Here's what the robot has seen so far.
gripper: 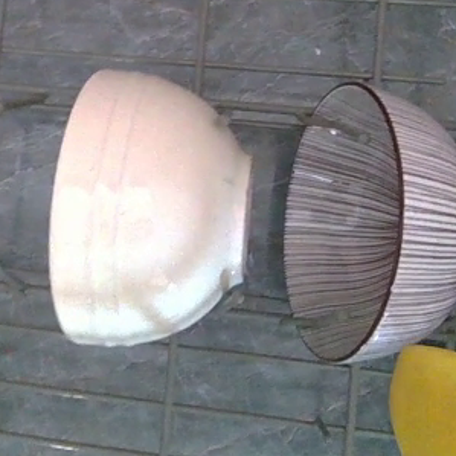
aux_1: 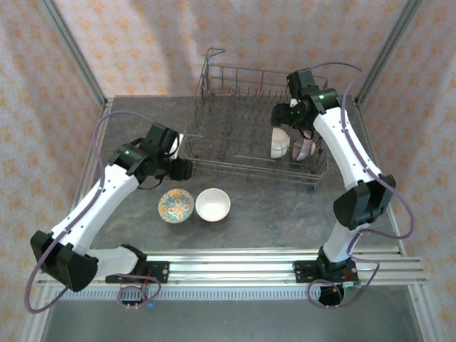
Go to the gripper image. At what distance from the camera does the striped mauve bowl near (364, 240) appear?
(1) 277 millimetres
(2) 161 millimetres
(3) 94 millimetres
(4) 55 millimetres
(1)
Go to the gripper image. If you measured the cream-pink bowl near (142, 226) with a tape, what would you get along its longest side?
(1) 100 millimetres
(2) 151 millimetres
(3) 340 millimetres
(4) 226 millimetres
(1)
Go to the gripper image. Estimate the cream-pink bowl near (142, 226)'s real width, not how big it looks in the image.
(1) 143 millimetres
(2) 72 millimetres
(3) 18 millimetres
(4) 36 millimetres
(2)
